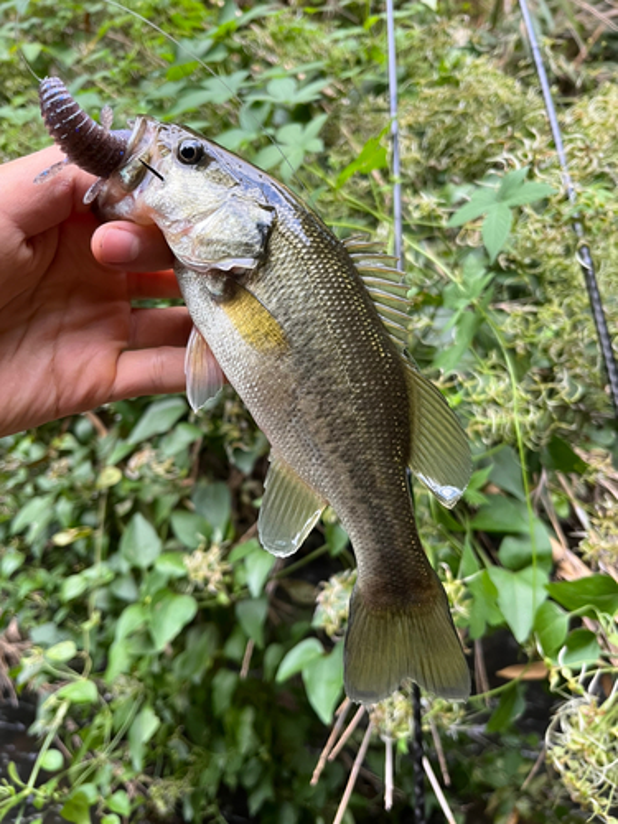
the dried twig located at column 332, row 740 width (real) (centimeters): 0.4
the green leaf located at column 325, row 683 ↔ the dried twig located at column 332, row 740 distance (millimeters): 39
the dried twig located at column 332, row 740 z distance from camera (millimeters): 423
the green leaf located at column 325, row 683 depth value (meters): 0.413
